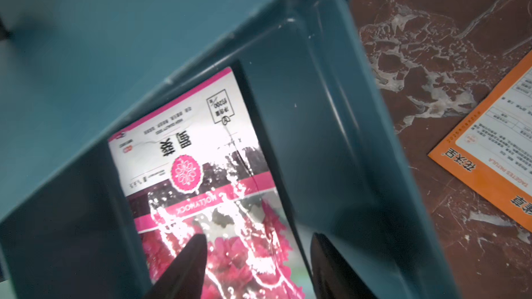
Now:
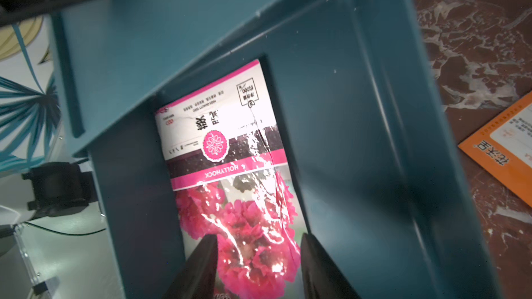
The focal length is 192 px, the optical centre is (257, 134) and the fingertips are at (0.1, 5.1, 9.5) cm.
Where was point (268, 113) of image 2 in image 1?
[248, 130]
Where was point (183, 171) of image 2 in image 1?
[149, 209]
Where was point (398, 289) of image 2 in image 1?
out of view
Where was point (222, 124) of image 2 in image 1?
[193, 146]
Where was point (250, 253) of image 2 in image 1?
out of view
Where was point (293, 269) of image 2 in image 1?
out of view
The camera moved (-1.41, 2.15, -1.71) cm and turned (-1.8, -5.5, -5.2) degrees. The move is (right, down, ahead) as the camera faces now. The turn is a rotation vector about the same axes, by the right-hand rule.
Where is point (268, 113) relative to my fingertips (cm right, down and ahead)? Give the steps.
Match in image 1: (248, 130)
Lens distortion: small, but non-square pixels can throw off triangulation
Depth by eye ~ 13.3 cm
Right of the camera ~ 0.8 cm
Down from the camera ~ -1.3 cm
From the fingertips = (right, down, depth) - fingertips = (0.8, -1.3, 13.3) - (0.1, 5.1, 9.5) = (0.7, -6.4, 3.8) cm
Would the fingertips close on that exact spot? no
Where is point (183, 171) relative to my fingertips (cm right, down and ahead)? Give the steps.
Match in image 1: (149, 209)
Lens distortion: small, but non-square pixels can throw off triangulation
Depth by eye ~ 16.3 cm
Right of the camera = (x - centre x) * depth / focal length = (183 - 257) * 16.3 / 192 = -6.3 cm
Down from the camera = (y - centre y) * depth / focal length = (171 - 134) * 16.3 / 192 = 3.1 cm
From the fingertips = (right, down, depth) - fingertips = (-6.3, 3.1, 16.3) - (0.1, 5.1, 9.5) = (-6.4, -2.0, 6.8) cm
Would the fingertips close on that exact spot? no
